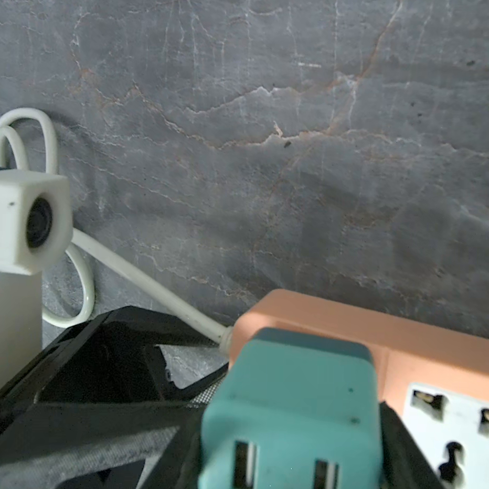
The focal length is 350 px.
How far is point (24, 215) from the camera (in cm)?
11.6
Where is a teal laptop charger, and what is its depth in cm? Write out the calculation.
Pixel: (291, 420)
Opposite edges: (203, 416), (382, 449)
Span in the image = √((382 - 203)² + (449 - 416)²) = 182 px
Actual span ≈ 4.0 cm
Depth = focal length · actual span / span in the image = 350 · 4.0 / 182 = 7.7 cm
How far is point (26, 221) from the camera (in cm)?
11.7
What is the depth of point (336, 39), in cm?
15.2
